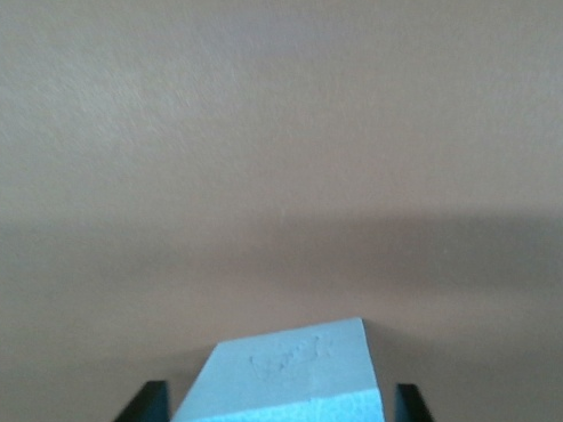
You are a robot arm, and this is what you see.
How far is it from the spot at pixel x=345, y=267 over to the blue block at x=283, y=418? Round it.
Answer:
7 centimetres
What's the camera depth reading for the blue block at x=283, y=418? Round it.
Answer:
12 centimetres
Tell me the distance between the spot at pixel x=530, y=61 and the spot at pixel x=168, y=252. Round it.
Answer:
16 centimetres
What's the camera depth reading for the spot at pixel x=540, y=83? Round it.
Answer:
16 centimetres
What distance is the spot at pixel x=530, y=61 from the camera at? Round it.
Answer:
16 centimetres
